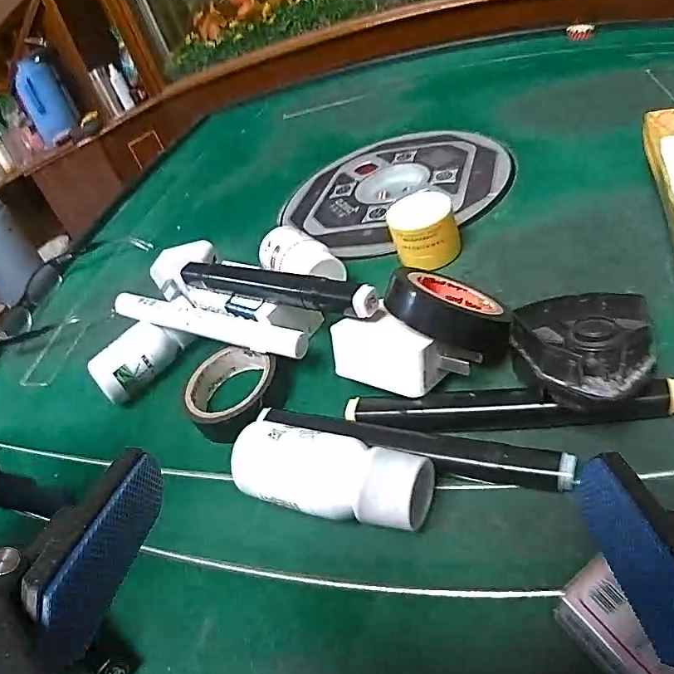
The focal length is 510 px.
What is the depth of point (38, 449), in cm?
30.0
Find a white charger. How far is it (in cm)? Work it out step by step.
Pixel: (393, 353)
Edges: (330, 333), (457, 373)
Apparent size = √((457 − 330)² + (373 − 333)²) = 133 px
Real size ≈ 6.3 cm
Distance from the camera = focal length × real size / apparent size = 510 × 6.3 / 133 = 24.2 cm
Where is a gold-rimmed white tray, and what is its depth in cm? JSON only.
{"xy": [667, 174], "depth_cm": 25.0}
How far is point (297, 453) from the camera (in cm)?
20.1
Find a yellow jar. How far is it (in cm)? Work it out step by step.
Pixel: (422, 228)
Edges: (393, 241), (455, 221)
Apparent size = √((455 − 393)² + (241 − 221)²) = 65 px
Real size ≈ 4.0 cm
Distance from the camera = focal length × real size / apparent size = 510 × 4.0 / 65 = 31.4 cm
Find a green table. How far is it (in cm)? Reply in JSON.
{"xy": [460, 622], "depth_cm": 15.8}
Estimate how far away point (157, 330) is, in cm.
30.9
